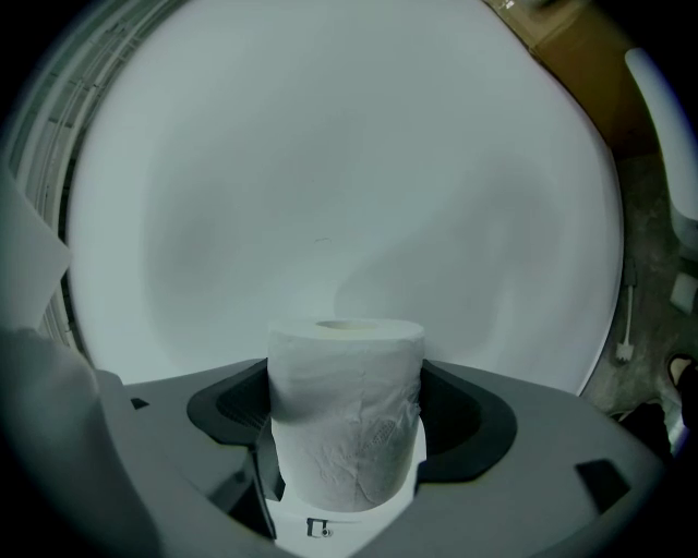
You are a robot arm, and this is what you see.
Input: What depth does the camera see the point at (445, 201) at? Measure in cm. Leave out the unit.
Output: 12.6
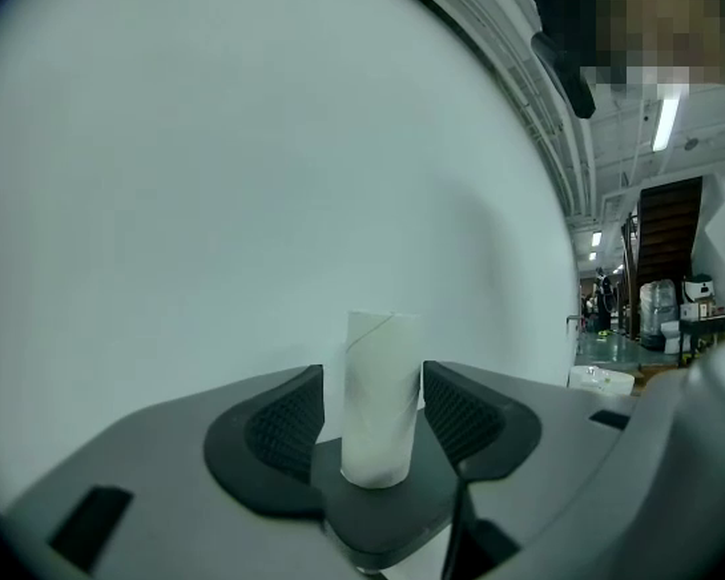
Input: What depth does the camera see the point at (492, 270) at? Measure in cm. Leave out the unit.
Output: 28.3
